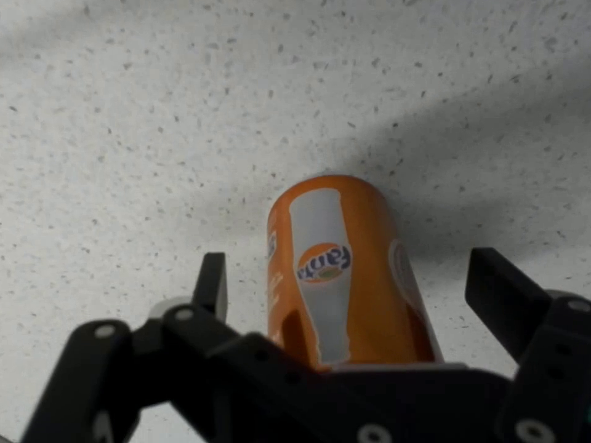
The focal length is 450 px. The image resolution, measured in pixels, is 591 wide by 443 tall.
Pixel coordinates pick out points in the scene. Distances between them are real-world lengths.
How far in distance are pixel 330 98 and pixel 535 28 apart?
0.242ft

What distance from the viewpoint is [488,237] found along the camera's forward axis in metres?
0.225

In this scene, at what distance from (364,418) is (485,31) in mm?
144

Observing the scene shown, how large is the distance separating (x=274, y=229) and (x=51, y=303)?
14.3cm

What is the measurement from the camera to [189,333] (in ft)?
0.340

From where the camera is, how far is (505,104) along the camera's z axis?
0.180m

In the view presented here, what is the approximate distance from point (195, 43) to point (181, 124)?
0.033m

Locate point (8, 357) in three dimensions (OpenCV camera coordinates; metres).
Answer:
(-0.180, 0.085, 0.271)

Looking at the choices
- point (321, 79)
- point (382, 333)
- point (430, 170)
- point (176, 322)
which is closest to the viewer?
point (176, 322)

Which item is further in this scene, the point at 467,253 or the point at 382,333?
the point at 467,253

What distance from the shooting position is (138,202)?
0.658 ft

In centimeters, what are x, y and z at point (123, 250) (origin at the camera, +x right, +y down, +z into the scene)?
(-8.6, 1.5, 21.9)

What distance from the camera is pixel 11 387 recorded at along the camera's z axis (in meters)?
0.292

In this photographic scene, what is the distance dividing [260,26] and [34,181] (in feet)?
0.393

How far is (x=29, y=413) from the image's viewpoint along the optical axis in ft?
1.030

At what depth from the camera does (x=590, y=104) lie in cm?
18.3

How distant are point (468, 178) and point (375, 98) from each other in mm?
59

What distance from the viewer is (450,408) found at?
8.6 centimetres

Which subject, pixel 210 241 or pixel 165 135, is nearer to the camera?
pixel 165 135

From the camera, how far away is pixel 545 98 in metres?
0.180

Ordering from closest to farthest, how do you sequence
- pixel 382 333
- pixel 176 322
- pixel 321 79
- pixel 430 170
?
pixel 176 322
pixel 382 333
pixel 321 79
pixel 430 170

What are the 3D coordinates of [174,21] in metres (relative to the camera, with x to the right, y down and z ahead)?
(-0.042, -0.070, 0.153)

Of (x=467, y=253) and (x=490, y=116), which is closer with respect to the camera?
(x=490, y=116)
